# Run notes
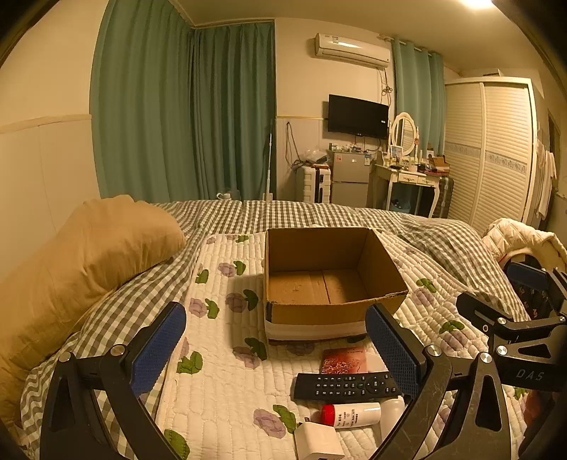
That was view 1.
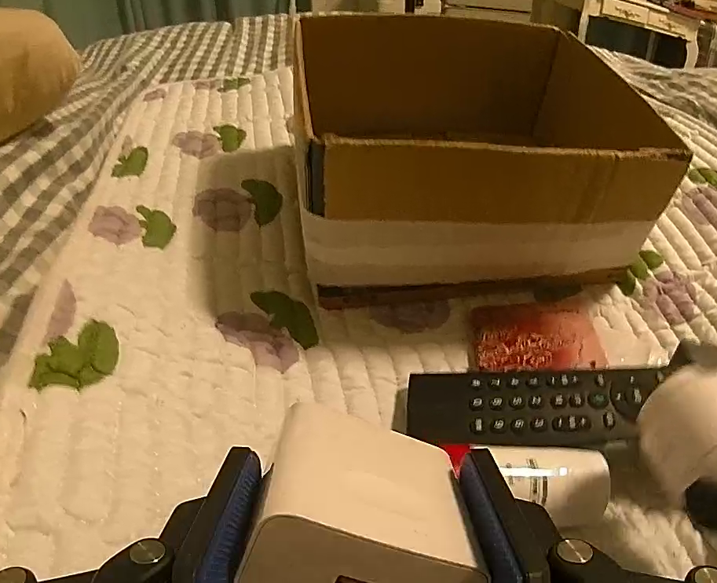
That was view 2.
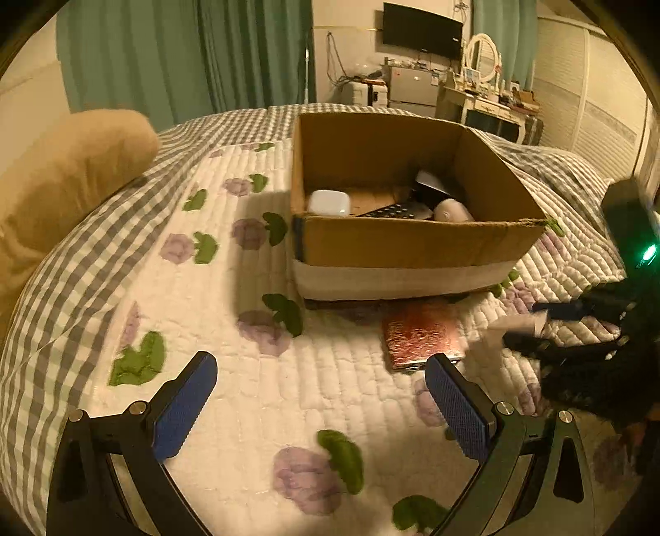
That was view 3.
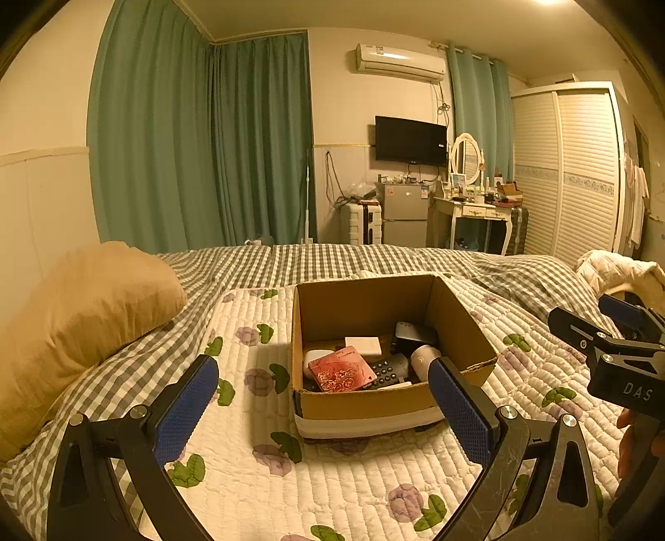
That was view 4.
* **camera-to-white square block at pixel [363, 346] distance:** 372 mm.
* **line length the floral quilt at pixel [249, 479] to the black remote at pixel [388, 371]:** 227 mm.
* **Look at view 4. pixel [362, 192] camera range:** 1928 mm.
